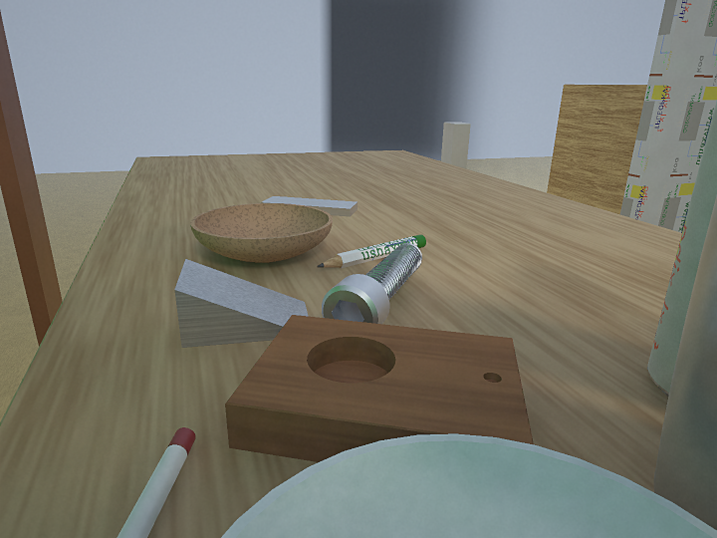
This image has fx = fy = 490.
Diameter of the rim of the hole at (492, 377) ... 0.7 cm
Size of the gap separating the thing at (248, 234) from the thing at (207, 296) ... 4.2 cm
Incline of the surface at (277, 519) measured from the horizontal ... 56°
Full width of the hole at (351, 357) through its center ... 3.6 cm
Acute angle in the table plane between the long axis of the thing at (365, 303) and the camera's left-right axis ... 67°
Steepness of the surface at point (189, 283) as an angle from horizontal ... 25°
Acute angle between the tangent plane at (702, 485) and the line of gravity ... 3°
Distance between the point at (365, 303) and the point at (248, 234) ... 19.1 cm
